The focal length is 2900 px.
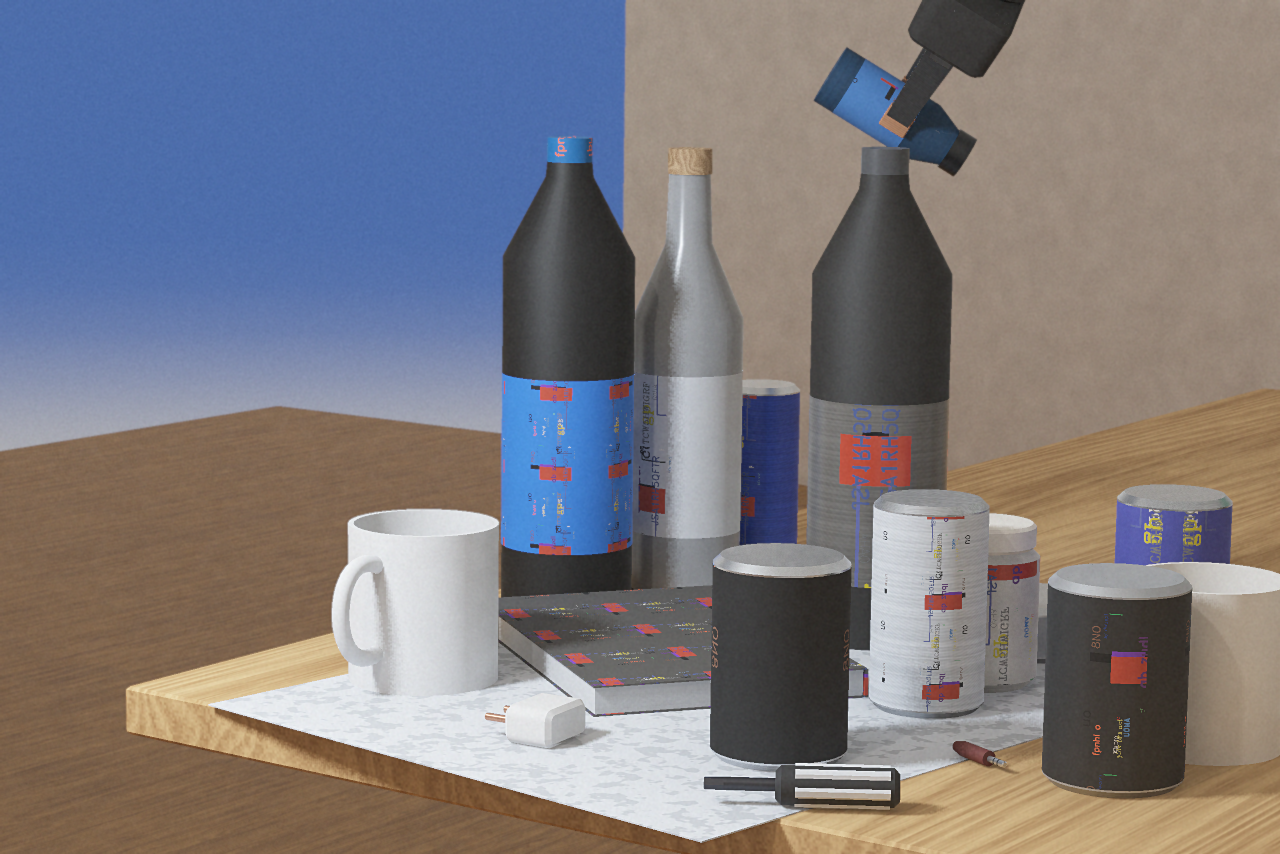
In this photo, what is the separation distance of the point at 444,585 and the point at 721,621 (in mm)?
212

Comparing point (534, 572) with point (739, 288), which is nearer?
point (534, 572)

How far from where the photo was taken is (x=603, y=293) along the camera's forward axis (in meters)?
1.884

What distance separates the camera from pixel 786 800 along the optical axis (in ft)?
4.778

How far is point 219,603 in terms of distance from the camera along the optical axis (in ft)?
18.013

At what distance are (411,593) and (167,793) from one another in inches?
103.33

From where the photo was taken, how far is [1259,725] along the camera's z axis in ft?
5.112

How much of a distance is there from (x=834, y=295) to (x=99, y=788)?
2.667 m

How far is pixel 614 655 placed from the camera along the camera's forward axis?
5.619ft

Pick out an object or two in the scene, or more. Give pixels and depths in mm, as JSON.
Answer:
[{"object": "mug", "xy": [420, 602], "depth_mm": 1674}, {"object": "book", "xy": [624, 647], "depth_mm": 1734}]

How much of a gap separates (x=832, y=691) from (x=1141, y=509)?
0.244m

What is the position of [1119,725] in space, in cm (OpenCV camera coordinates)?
(24.5, 15.2, 147.9)

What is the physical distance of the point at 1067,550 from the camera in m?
2.149

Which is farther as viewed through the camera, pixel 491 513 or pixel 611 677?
pixel 491 513

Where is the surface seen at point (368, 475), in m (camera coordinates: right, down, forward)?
(-0.650, 0.116, 6.939)

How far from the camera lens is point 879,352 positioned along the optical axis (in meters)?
1.783

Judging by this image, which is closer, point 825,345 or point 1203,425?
point 825,345

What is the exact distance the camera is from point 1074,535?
86.96 inches
